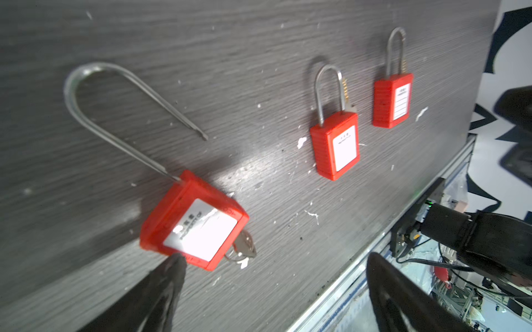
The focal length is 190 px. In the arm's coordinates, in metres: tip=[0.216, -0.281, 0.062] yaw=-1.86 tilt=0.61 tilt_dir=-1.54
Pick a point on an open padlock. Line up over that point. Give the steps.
Open padlock: pixel (195, 227)
Spot straight below the gripper: (243, 230)
Offset right in the image: about -0.027 m
Offset up in the image: about 0.012 m
Image right, in the arm's axes = (cos(yaw), sin(yaw)) = (cos(-1.86), sin(-1.86)) = (-0.285, -0.958)
Image up, in the arm's axes = (-sin(yaw), cos(yaw)) = (0.958, -0.285)
Move = offset right * image right + offset up * image up = -0.027 * (-0.285, -0.958) + 0.012 * (0.958, -0.285) = (0.019, 0.022) m
New position = tip + move = (0.216, -0.281) + (0.019, 0.022) = (0.235, -0.259) m
Length of the move = sqrt(0.019^2 + 0.022^2) = 0.029 m
Already lined up (within 0.02 m)? 0.029 >= 0.02, so no
